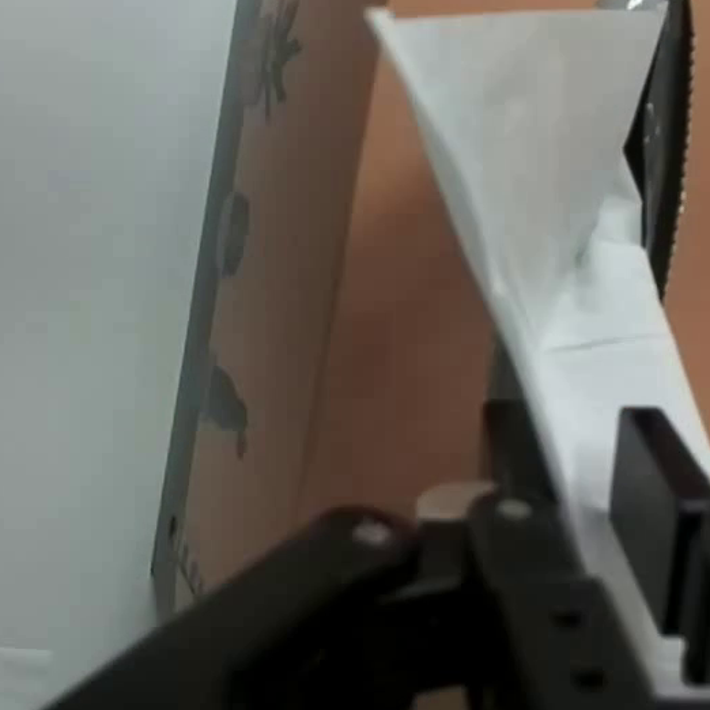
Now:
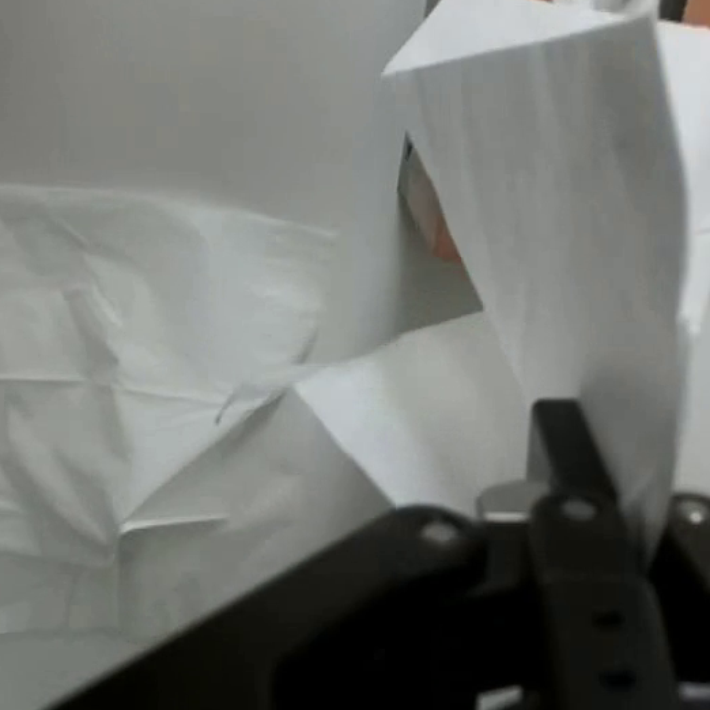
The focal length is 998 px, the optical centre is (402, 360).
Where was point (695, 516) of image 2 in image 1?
on the gripper
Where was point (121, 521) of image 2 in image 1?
out of view
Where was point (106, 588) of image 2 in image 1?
out of view
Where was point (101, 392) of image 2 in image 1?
out of view
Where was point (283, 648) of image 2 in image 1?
on the gripper
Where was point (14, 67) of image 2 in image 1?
out of view
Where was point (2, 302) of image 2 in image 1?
out of view
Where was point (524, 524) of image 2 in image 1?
on the gripper
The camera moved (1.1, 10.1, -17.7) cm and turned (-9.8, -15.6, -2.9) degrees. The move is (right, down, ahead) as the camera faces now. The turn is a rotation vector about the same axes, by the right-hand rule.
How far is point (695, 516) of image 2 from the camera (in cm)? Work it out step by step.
Same point in image 1: it moves with the camera, so can't triangulate
Depth ≈ 12.7 cm
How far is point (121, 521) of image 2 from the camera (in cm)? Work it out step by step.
Same point in image 1: out of view, so can't triangulate
Depth ≈ 56.2 cm
